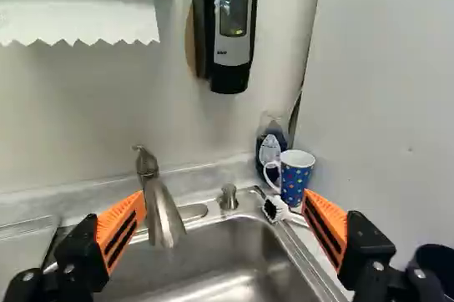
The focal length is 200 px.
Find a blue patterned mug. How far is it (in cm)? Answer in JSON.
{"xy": [295, 165], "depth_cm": 51.6}
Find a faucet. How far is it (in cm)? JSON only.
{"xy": [164, 220], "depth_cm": 28.2}
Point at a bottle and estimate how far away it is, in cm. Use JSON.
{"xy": [272, 138], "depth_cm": 55.4}
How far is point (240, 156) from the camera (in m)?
0.636
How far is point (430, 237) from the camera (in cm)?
29.9
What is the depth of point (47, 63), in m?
0.395
